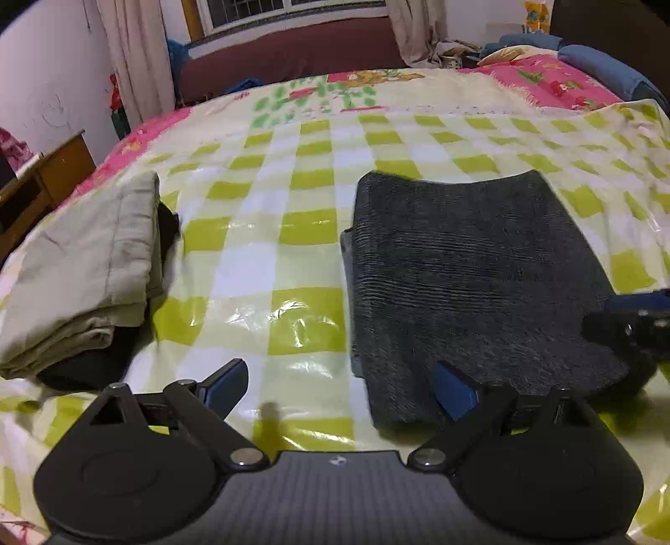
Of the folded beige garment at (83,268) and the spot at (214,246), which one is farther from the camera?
The spot at (214,246).
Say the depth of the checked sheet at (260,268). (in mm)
About 257 mm.
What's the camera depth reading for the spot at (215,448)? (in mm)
About 61 mm.
